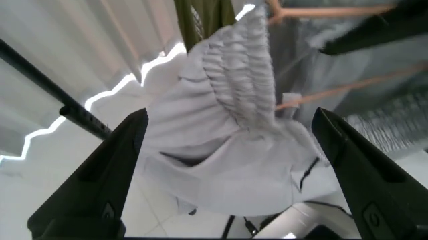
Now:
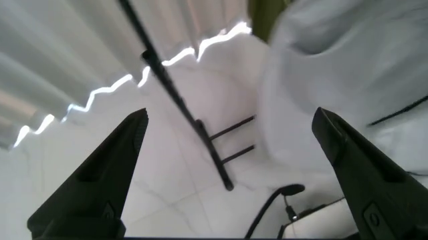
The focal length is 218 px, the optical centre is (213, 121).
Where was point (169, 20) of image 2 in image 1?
[102, 50]
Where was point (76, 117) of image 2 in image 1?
[11, 167]
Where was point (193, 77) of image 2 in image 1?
[139, 103]
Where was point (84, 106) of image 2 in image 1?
[19, 154]
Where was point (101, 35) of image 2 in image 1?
[24, 77]
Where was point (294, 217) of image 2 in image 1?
[254, 231]
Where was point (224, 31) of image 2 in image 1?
[163, 52]
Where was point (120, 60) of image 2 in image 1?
[53, 99]
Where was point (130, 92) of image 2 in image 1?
[69, 131]
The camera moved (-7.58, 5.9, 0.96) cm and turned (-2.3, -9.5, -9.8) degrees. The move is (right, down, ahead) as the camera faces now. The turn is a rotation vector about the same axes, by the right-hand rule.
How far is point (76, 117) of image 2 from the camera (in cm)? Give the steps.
Match in image 1: (11, 167)
Lens distortion: small
With the camera's turn undone = (11, 167) rotated by (2.3, 9.5, 9.8) degrees = (67, 125)
Shift in x = 67 − 76 = -9 px, too small to triangulate
Depth ≈ 138.2 cm
